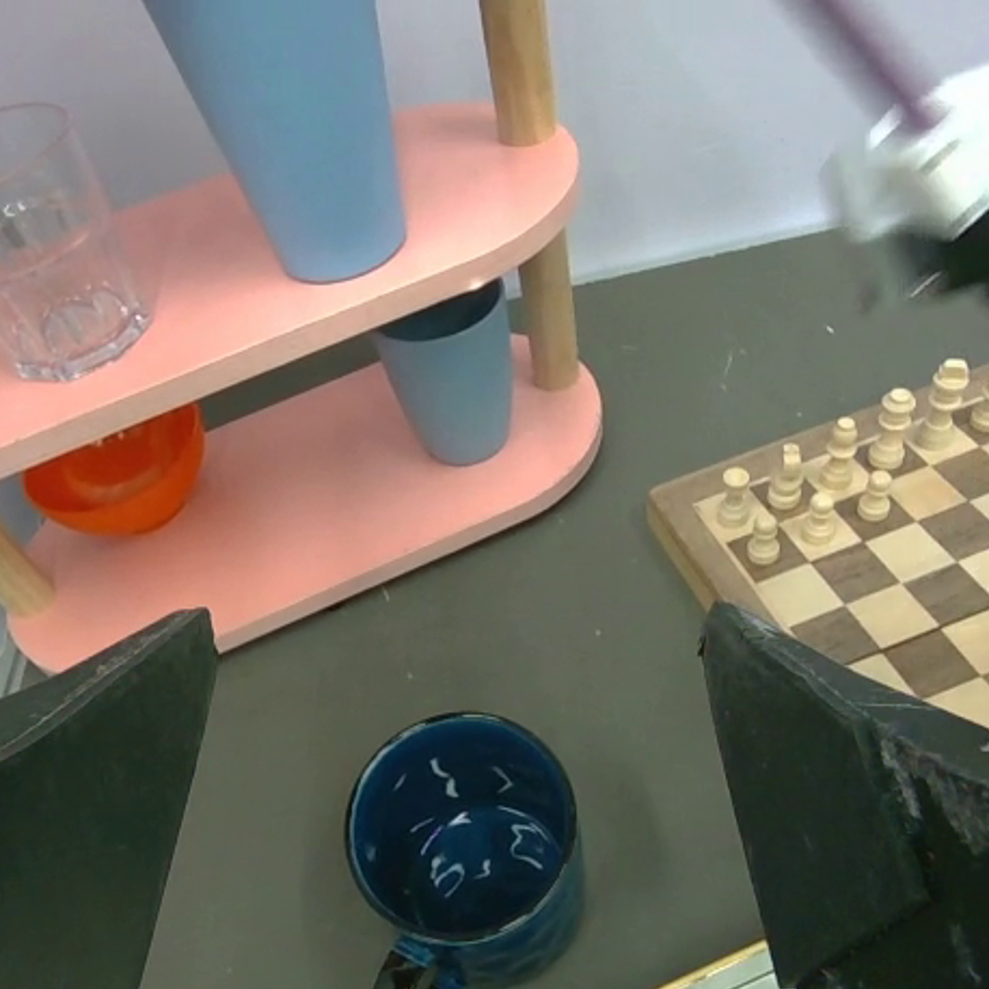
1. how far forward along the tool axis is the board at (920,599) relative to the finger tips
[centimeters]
15.2 centimeters.
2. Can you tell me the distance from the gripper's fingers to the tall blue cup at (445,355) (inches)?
12.4 inches.
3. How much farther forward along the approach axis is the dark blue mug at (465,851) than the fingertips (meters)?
0.049 meters.
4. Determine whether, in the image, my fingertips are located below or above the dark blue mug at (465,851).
Above.
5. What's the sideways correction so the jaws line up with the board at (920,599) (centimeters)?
Right by 22.5 centimeters.
